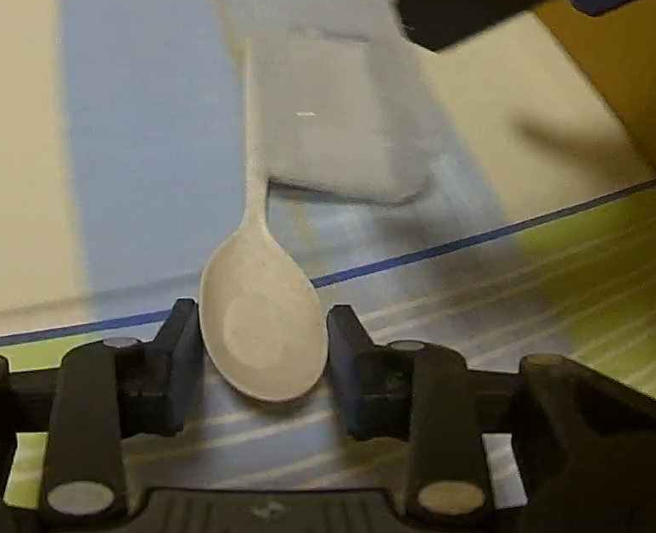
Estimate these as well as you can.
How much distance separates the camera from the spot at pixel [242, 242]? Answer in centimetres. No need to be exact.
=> ~18 centimetres
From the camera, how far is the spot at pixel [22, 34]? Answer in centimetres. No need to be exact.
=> ~21 centimetres
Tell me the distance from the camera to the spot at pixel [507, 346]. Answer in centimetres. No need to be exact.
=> ~20 centimetres
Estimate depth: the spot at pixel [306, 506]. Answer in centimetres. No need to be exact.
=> ~7 centimetres
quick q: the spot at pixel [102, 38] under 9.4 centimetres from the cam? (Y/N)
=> N
